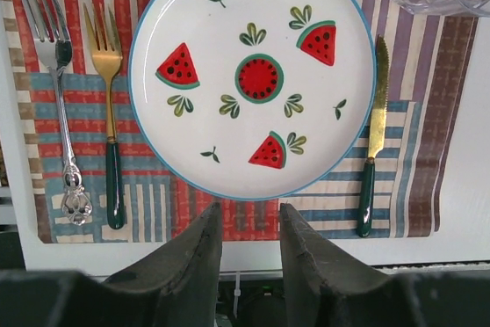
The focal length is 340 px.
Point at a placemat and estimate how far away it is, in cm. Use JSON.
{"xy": [424, 90], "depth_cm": 32.7}
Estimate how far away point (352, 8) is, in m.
0.275
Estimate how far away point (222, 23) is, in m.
0.277
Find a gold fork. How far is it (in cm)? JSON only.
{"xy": [106, 57], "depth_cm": 27.8}
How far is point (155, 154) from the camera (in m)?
0.292
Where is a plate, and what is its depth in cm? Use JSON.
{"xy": [253, 70], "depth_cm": 29.4}
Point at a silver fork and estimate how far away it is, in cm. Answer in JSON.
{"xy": [54, 49], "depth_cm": 27.0}
